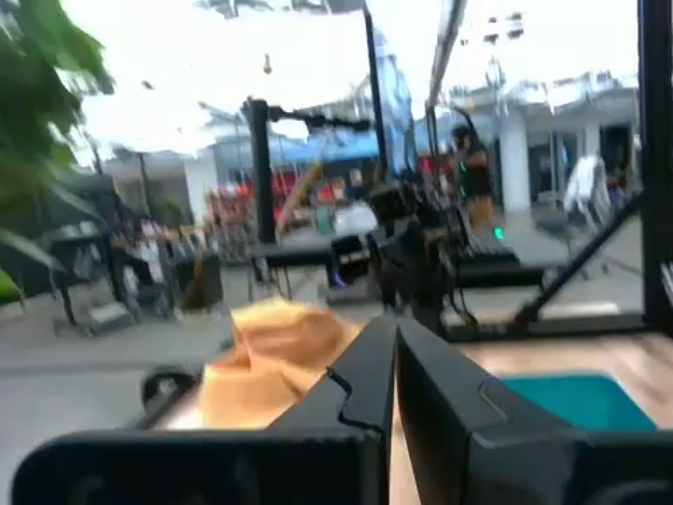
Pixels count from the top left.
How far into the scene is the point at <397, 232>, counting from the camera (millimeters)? 576
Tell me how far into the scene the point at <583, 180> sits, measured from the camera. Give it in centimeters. 355.9
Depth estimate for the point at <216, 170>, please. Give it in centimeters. 430.2
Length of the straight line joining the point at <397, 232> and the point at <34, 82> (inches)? 17.0
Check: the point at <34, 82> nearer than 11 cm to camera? no
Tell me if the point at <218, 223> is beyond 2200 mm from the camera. yes
